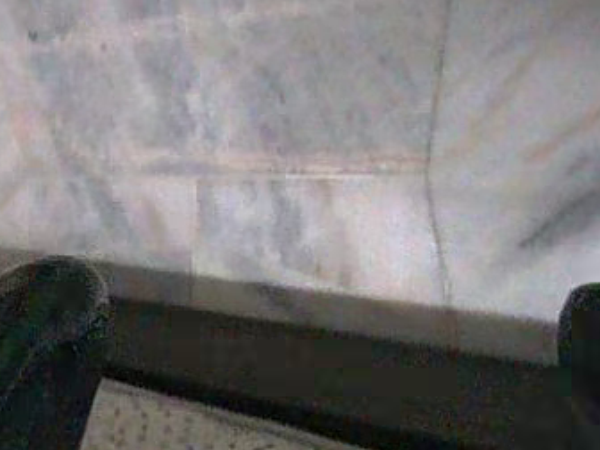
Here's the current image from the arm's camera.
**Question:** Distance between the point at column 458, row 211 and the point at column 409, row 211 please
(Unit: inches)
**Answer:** Roughly 1.8 inches

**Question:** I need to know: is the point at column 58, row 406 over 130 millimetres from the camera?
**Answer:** Nope

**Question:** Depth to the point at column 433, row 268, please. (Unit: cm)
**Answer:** Roughly 68.9 centimetres

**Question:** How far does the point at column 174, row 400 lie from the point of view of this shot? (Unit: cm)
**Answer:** Roughly 56.5 centimetres

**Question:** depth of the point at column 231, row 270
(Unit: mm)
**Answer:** Roughly 797 millimetres

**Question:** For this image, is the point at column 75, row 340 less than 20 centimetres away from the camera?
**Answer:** Yep

